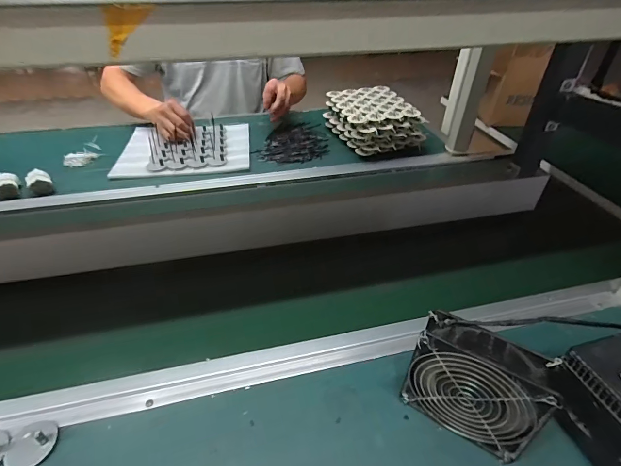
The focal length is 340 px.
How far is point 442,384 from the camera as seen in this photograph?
34.5 centimetres

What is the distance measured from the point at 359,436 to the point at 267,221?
506 millimetres

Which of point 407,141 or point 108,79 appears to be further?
point 108,79

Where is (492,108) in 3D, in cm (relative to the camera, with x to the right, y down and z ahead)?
(53.7, -36.7, 101.5)

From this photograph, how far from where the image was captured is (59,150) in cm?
88.7

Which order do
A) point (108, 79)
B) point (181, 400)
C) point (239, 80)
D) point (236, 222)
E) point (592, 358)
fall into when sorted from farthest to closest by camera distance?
point (239, 80) > point (108, 79) > point (236, 222) > point (181, 400) > point (592, 358)

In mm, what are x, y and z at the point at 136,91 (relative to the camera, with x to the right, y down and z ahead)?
(-478, -389, 944)

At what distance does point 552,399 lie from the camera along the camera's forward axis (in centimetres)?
27.7

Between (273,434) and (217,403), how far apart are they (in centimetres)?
7.4

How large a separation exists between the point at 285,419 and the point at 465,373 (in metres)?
0.194

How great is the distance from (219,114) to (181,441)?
3.370 feet

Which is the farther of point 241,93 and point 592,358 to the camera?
point 241,93

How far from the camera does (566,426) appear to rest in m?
0.359

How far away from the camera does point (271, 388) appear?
402mm

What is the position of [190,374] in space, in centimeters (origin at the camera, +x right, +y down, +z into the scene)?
(-14.8, 17.4, 42.4)

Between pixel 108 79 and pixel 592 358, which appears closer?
pixel 592 358

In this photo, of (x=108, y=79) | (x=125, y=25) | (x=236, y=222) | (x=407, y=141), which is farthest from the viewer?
(x=108, y=79)

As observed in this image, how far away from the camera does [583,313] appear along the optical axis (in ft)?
1.626

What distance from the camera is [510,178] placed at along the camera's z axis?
2.081ft

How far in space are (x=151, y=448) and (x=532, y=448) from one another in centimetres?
39.5

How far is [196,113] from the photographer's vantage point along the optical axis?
114.2 centimetres

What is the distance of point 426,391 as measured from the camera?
1.186ft

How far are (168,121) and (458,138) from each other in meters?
0.733
